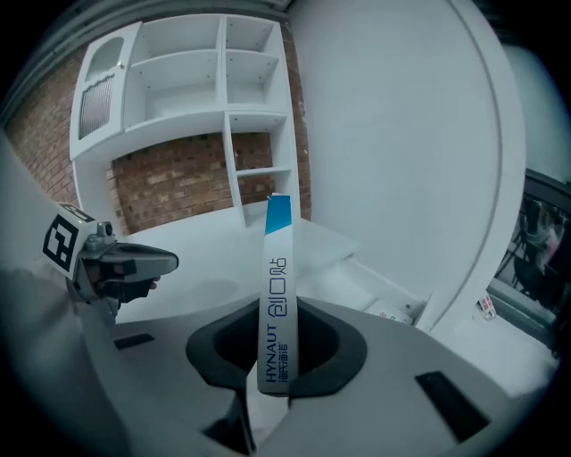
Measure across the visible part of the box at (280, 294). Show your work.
Real span ≈ 2.4 cm
Opposite edges: (261, 294), (295, 294)
Span in the image = 295 − 261 = 34 px
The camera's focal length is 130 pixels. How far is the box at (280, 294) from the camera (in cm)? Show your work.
Distance = focal length × real span ÷ span in the image = 130 × 2.4 ÷ 34 = 9.2 cm
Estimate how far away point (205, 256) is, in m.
0.417
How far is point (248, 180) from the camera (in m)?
0.813
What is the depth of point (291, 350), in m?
0.067
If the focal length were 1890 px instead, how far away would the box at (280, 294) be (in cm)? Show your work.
Distance = focal length × real span ÷ span in the image = 1890 × 2.4 ÷ 34 = 133.4 cm
